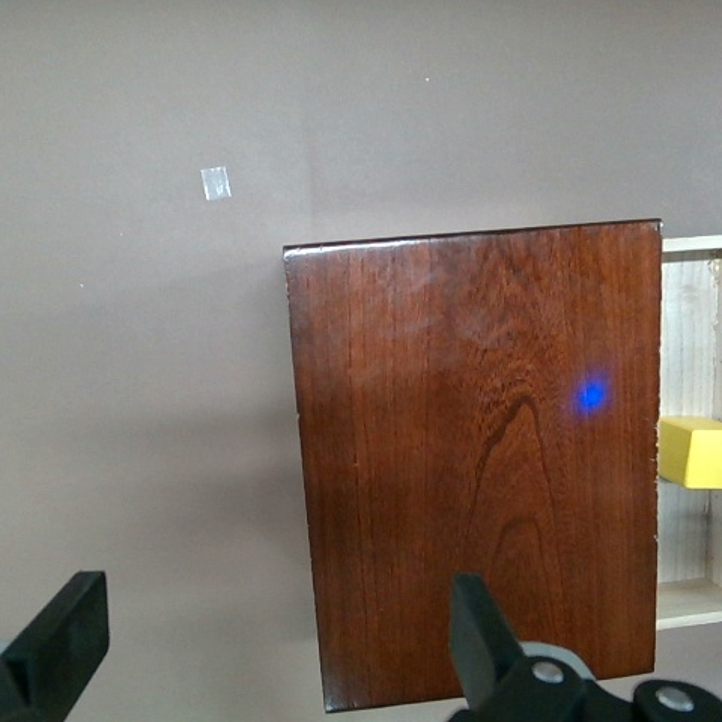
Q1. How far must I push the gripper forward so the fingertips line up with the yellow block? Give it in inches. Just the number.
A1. 11.5

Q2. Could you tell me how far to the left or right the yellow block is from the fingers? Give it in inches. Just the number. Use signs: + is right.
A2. 12.4

